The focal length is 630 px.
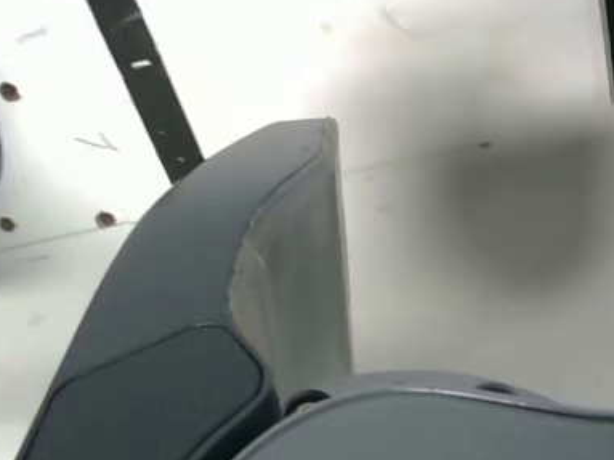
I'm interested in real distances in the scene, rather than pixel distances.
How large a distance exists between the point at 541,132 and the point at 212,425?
8.64 inches

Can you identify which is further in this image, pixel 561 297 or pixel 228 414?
pixel 561 297

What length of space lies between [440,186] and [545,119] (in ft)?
0.168

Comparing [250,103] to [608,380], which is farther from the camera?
[608,380]

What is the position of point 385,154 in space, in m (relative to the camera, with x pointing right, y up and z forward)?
(0.033, 0.032, 0.262)

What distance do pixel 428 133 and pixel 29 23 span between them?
0.554 ft

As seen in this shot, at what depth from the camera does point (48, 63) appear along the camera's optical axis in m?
0.260

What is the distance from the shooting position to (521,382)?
318 millimetres

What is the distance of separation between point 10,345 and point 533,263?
0.275 metres

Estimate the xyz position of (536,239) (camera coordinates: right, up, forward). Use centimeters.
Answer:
(10.2, -0.4, 27.5)

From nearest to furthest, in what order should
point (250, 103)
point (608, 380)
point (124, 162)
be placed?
point (250, 103) → point (124, 162) → point (608, 380)

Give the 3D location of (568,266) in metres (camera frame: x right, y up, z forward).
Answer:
(0.118, -0.017, 0.280)

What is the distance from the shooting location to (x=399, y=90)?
0.247 meters

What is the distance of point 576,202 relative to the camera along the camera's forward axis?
0.263 m

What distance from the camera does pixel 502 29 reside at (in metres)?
0.229

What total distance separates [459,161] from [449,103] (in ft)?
0.085

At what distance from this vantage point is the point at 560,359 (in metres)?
0.307

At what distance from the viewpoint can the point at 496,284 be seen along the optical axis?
0.950ft

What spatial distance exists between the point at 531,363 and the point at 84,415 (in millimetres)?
281

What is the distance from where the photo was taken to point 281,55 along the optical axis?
246mm

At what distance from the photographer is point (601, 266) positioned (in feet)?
0.910

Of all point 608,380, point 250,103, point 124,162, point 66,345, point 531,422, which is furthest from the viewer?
point 66,345

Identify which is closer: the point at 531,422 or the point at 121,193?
the point at 531,422
